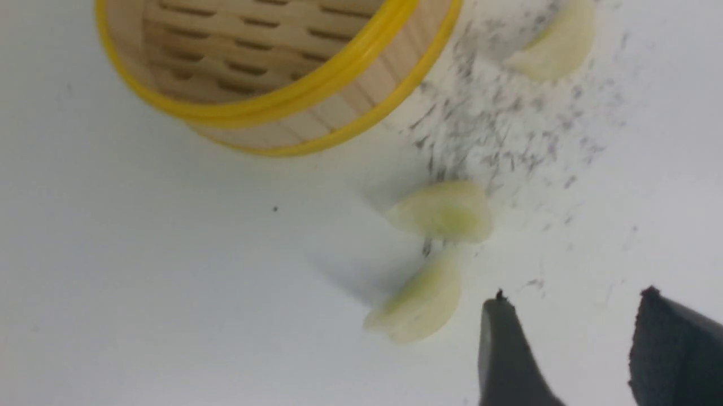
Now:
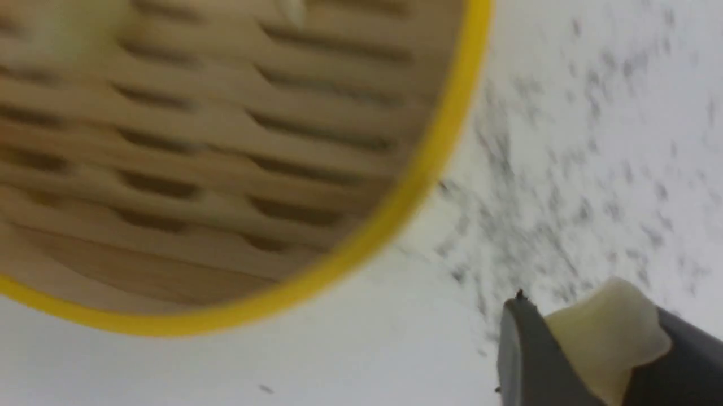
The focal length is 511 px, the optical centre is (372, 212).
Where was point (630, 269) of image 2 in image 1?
[543, 144]
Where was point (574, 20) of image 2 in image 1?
out of view
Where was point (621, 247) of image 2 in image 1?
[539, 129]
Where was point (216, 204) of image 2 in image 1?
[269, 70]
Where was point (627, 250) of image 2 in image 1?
[543, 132]
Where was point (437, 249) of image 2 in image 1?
[409, 127]
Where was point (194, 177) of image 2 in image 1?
[260, 53]
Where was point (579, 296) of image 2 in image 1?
[501, 162]
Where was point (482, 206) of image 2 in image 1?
[446, 99]
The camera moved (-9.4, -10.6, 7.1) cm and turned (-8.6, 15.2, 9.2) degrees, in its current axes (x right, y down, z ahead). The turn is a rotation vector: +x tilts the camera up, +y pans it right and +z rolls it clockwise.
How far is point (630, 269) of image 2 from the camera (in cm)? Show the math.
Same point in image 1: (543, 144)
Lens distortion: small
Without the rotation = (543, 144) rotated by (8.6, -15.2, -9.2) degrees = (386, 53)
Disparity in x = 386 - 630 = -244 px
Pixels from centre = 386 - 372 = 14 px
Depth = (focal length * move right - pixels from centre * move ahead) / disparity = (511 * (-9.4) - 14 * 7.1) / (-244) = (-4803.4 - 99.4) / (-244) = -4902.8 / (-244) = 20.1 cm
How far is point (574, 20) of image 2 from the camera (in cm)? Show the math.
Same point in image 1: out of view, so can't triangulate
Estimated depth ≈ 20.0 cm
